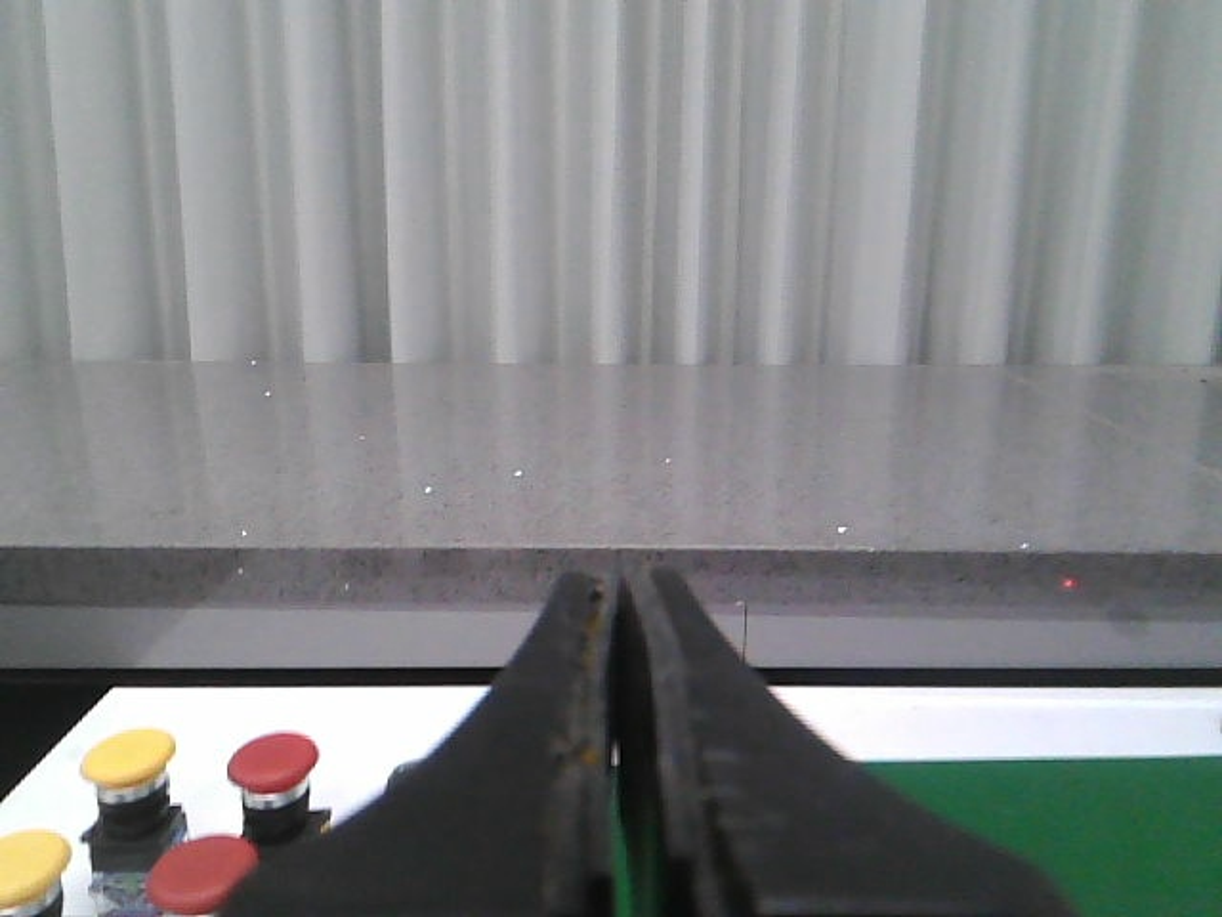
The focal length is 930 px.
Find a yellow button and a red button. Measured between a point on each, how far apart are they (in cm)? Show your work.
Yellow button: pixel (128, 759), depth ≈ 41.3 cm
Red button: pixel (273, 763), depth ≈ 40.9 cm
Difference in the image plane ≈ 6.5 cm
Depth difference = 41.3 - 40.9 = 0.4 cm
Total distance = √(difference in the image plane² + depth difference²) = √(6.5² + 0.4²) = 6.5 cm
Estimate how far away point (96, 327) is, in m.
1.161
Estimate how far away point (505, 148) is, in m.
1.099
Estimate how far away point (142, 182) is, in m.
1.147
